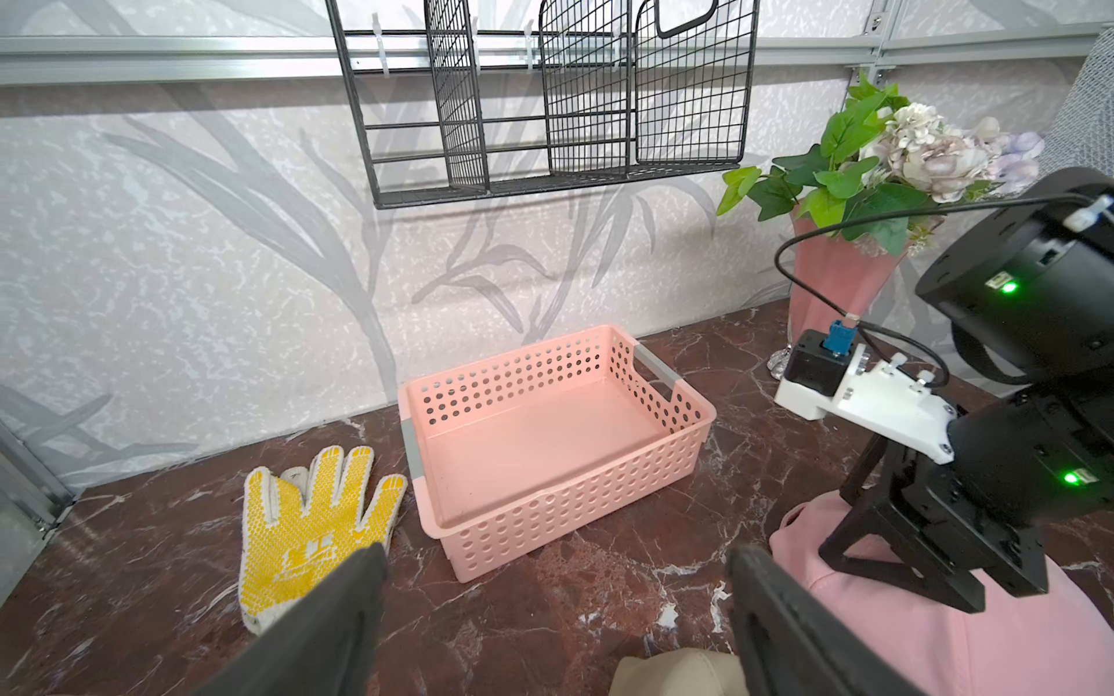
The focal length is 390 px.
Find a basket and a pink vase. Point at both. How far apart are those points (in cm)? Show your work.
Basket: pixel (543, 436), depth ~ 48.7 cm
Pink vase: pixel (849, 276), depth ~ 45.2 cm
Gap in the image plane ~ 39.8 cm
Depth gap = 48.7 - 45.2 = 3.5 cm
Total distance = sqrt(gap in the image plane**2 + depth gap**2) = sqrt(39.8**2 + 3.5**2) = 40.0 cm
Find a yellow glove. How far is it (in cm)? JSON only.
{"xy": [307, 528], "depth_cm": 38.6}
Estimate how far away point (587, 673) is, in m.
0.295
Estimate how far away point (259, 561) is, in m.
0.360
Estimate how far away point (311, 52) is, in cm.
36.4
